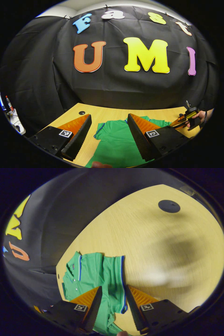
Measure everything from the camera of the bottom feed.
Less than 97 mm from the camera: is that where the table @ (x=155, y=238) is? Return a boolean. false
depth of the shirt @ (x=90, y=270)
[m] 0.219 m
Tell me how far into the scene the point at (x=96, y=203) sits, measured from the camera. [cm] 20.5 cm
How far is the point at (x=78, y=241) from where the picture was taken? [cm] 32.2 cm
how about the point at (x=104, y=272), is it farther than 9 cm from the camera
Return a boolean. true
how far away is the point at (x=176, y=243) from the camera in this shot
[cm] 9.4 cm
